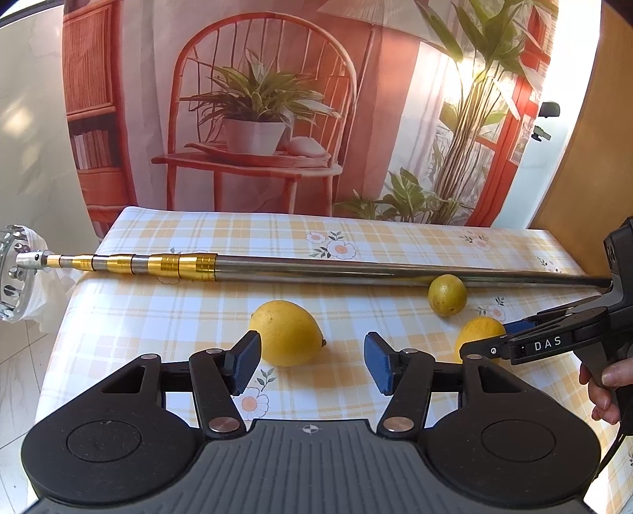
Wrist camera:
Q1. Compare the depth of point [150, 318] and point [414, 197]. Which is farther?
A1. Point [414, 197] is further away.

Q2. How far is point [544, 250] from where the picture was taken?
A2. About 19.4 inches.

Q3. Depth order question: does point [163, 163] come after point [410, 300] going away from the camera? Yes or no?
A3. Yes.

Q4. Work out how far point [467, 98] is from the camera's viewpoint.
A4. It's roughly 21.6 inches from the lens.

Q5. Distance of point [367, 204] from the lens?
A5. I'd say 30.0 inches.

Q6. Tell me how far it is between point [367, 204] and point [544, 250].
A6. roughly 18.2 inches

